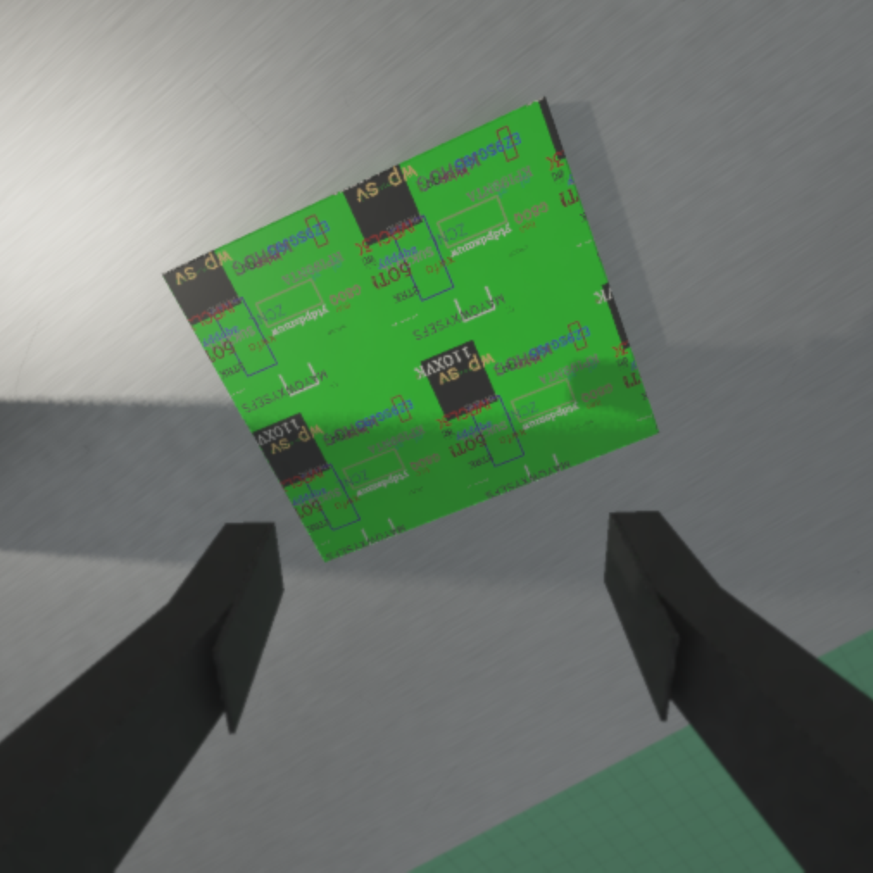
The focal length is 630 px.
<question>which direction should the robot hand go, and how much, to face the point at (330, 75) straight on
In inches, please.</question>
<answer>1.5 inches to the left and 3.8 inches up.</answer>
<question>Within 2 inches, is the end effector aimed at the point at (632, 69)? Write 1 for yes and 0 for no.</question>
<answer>0</answer>
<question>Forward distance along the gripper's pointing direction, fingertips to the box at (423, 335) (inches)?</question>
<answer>Approximately 4.6 inches.</answer>
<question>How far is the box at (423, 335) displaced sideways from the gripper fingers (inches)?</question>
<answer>For the box at (423, 335): 0.2 inches to the left.</answer>
